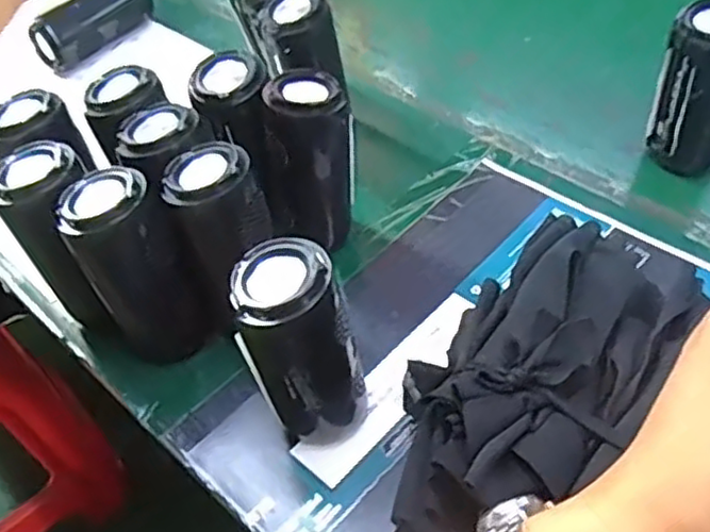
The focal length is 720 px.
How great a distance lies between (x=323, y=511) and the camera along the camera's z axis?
18.01 inches

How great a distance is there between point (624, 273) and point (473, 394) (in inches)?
4.84

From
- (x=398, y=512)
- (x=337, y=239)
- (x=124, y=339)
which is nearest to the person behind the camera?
(x=398, y=512)

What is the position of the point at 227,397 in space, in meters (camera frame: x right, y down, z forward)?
(-0.093, 0.096, 0.523)

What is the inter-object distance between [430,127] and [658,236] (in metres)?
0.23

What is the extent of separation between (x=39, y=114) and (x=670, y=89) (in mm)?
494

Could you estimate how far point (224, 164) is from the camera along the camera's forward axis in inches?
18.60

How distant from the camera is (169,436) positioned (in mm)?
496

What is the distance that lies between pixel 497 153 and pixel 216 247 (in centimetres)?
30.0

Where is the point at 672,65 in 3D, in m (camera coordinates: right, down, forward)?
(0.255, -0.162, 0.580)

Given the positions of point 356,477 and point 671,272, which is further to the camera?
point 671,272

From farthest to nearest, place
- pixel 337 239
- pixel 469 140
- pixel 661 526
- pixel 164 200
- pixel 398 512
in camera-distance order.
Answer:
1. pixel 469 140
2. pixel 337 239
3. pixel 164 200
4. pixel 398 512
5. pixel 661 526

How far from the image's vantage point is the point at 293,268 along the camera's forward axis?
403 mm

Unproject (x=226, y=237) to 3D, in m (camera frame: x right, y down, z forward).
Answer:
(-0.086, -0.019, 0.480)

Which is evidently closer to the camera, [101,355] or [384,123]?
[101,355]

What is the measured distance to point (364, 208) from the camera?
2.065ft

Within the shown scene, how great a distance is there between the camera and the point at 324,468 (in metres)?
0.47

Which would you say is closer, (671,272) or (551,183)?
(671,272)

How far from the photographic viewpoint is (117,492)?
3.789 feet

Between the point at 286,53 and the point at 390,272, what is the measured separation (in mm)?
202

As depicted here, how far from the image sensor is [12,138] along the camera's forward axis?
514 mm

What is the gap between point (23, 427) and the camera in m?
1.03

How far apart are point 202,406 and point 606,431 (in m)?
0.28
